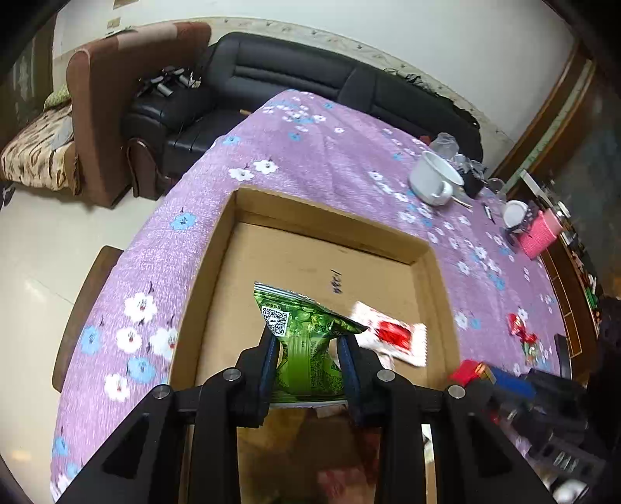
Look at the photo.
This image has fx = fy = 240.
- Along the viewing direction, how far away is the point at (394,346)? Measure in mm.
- 174 mm
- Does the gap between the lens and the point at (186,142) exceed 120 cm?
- no
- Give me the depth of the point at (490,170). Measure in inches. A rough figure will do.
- 54 in
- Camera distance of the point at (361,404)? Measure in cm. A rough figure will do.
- 7 cm
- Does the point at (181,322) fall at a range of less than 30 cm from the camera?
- yes
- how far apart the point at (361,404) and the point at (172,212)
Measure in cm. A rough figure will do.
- 21 cm
